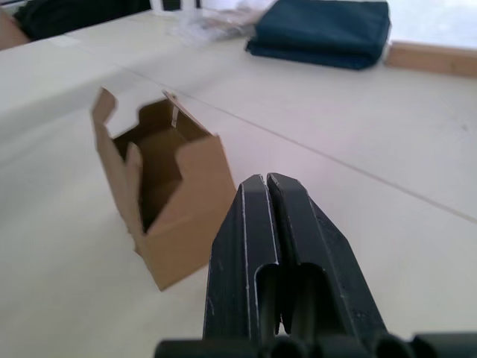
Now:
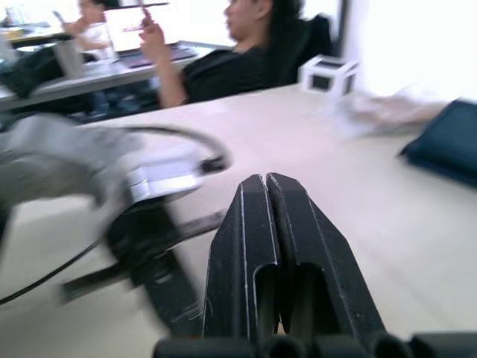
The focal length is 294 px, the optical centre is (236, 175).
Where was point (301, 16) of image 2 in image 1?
out of view
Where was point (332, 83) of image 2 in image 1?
[182, 3]
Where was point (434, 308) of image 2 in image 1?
[275, 133]
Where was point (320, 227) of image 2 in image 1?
on the gripper
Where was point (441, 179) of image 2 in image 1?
[278, 60]
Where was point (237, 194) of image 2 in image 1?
on the gripper
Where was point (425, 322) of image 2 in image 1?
[269, 141]
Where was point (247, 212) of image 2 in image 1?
on the gripper
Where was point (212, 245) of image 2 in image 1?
on the gripper
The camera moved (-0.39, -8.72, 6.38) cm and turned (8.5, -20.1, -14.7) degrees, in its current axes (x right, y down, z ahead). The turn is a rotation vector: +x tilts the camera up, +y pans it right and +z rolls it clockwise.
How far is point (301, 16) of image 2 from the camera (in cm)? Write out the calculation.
Same point in image 1: out of view, so can't triangulate
Depth ~ 93.2 cm
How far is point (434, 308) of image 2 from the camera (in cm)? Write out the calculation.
Same point in image 1: (275, 133)
Lens distortion: too large to triangulate
Depth ~ 24.8 cm
